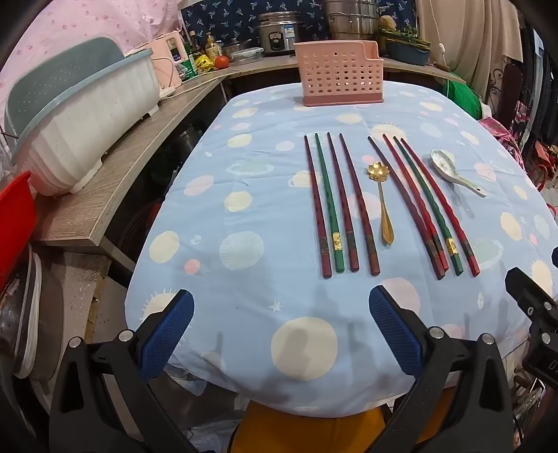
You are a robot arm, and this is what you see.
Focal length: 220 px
How far is the wooden counter near (x=115, y=184) from me, looking through this camera, in cm? Digits only.
23.5

At what distance from the camera does the gold flower-shaped spoon near (x=382, y=202) appear, in cm? Digits only.
21.9

Check whether the distance from the camera to the spot at (x=346, y=164) exceeds 10 centimetres. True or false?
true

The white ceramic soup spoon near (x=453, y=172) and the spot at (x=286, y=79): which one is nearer to the camera?
white ceramic soup spoon near (x=453, y=172)

Guess how far the blue patterned tablecloth near (x=243, y=181) is from the lens. (Unit: cm) Digits only.
27.9

closer one? the spot at (x=139, y=272) / the pink perforated utensil holder near (x=340, y=78)
spot at (x=139, y=272)

